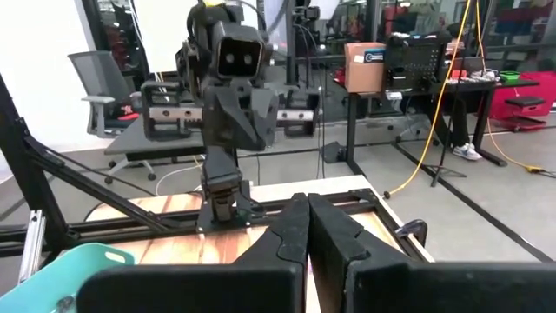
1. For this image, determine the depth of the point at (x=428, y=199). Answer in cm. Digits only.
219.9
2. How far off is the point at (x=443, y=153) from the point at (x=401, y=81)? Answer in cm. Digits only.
92.4
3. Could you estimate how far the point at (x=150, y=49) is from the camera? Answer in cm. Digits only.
269.3
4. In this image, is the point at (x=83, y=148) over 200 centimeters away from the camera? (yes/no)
yes
